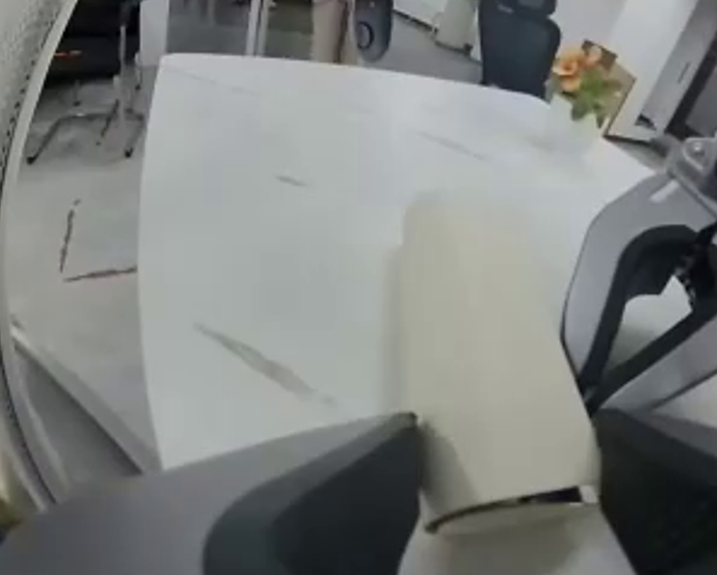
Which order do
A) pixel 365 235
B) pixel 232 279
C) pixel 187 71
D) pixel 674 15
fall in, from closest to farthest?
1. pixel 232 279
2. pixel 365 235
3. pixel 187 71
4. pixel 674 15

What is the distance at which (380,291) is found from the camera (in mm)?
205

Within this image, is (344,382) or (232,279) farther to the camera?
(232,279)

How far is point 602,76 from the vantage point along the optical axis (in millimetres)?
345

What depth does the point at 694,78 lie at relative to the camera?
120.61 inches

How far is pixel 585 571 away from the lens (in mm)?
110

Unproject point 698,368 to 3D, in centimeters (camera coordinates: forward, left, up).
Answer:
(9.4, -12.1, -3.6)

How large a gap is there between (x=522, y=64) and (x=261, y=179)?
1411 millimetres

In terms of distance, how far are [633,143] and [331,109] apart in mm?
4845

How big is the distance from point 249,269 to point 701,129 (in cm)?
609.9

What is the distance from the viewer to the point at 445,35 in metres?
4.152

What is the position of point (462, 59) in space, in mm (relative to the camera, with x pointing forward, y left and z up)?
(4004, -1163, 2959)

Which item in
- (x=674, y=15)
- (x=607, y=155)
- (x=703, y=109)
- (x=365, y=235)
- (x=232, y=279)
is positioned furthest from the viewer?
(x=703, y=109)

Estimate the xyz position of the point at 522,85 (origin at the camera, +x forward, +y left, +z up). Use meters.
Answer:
(1.237, -0.628, 0.840)

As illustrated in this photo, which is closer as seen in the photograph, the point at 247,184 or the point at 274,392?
the point at 274,392

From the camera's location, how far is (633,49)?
97.57 inches

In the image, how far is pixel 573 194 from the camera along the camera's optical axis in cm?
32.9

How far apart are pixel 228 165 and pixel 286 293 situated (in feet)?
0.427

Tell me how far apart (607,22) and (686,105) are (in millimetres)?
2556

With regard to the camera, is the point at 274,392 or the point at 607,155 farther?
the point at 607,155

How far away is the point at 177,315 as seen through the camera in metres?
0.176

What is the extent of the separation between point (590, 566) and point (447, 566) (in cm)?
6.0

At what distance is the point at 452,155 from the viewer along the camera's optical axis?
13.51 inches
